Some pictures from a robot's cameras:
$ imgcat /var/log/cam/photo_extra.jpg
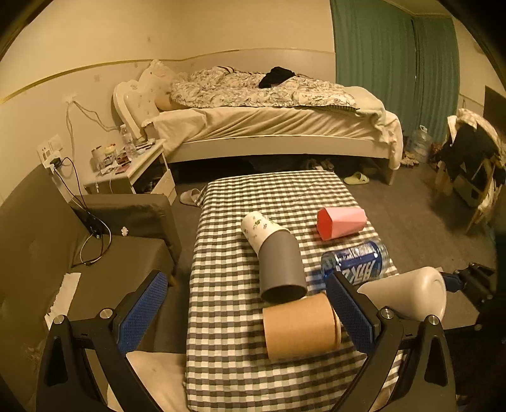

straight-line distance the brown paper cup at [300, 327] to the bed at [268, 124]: 121.1 centimetres
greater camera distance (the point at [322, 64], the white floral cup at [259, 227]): the point at [322, 64]
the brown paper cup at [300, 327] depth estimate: 19.0 centimetres
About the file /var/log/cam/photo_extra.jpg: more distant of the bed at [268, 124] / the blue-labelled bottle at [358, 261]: the bed
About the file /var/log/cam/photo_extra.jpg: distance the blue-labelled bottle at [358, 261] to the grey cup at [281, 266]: 12.0 centimetres
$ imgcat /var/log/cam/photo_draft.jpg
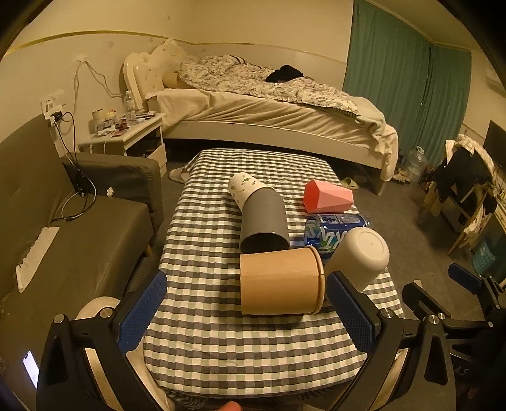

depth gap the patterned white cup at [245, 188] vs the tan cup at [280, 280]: 13.8 centimetres
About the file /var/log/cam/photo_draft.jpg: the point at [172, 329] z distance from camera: 20.1 centimetres
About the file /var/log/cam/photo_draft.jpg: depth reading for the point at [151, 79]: 112.0 centimetres
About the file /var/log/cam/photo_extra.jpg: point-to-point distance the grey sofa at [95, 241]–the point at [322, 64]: 298.1 centimetres
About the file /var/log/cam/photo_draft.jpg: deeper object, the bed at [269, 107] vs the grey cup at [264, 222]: the bed
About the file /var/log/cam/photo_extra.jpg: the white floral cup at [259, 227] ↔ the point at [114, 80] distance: 152.0 centimetres
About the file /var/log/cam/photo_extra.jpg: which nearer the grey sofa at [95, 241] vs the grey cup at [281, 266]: the grey cup
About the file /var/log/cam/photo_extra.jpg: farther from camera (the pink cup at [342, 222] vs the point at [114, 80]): the point at [114, 80]
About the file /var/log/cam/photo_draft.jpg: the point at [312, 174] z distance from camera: 50.1 centimetres
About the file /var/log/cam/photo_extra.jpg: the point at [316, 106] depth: 106.0 centimetres
